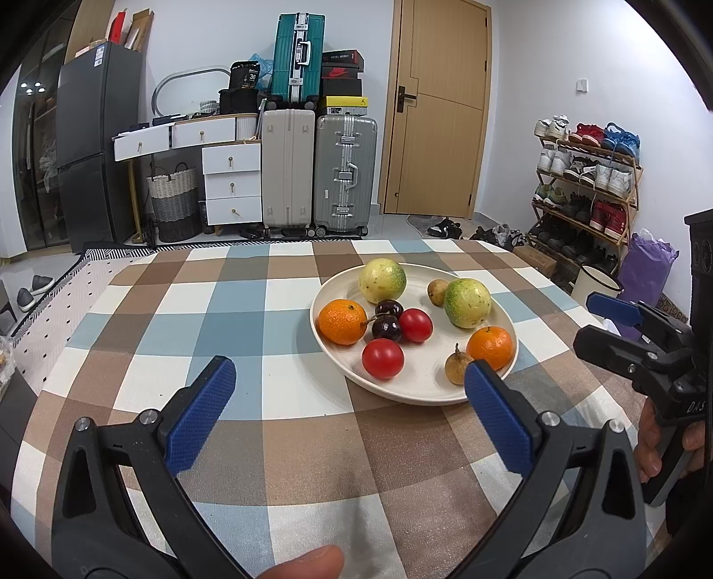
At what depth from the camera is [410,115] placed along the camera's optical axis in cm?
177.1

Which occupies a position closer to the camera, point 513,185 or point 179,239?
point 179,239

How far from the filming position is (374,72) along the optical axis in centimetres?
156.2

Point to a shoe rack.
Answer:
(584, 187)

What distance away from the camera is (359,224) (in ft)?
5.347

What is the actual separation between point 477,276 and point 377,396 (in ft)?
0.869

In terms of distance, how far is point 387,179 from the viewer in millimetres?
2016

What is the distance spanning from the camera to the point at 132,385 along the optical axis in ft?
0.532

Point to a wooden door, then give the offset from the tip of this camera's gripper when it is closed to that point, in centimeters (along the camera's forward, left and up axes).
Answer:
(440, 106), offset (162.6, -72.1, 139.1)

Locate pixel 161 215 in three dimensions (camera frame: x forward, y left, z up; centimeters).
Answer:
(134.3, 113.6, 38.5)

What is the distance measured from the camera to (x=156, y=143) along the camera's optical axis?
109.4cm

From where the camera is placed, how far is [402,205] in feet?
7.057

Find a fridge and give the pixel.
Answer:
(93, 147)

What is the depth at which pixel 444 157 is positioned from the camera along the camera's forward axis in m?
1.988

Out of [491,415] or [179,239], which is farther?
[179,239]

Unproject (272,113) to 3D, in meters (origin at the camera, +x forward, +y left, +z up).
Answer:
(1.221, 0.408, 0.880)

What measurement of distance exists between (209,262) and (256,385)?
0.748 ft

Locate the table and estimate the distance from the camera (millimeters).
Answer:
[222, 311], 264 millimeters

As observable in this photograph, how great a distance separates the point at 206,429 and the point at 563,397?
277 millimetres

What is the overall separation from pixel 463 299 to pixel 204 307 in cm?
26.5

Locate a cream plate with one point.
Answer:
[401,387]

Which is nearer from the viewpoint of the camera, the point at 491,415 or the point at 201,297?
the point at 491,415
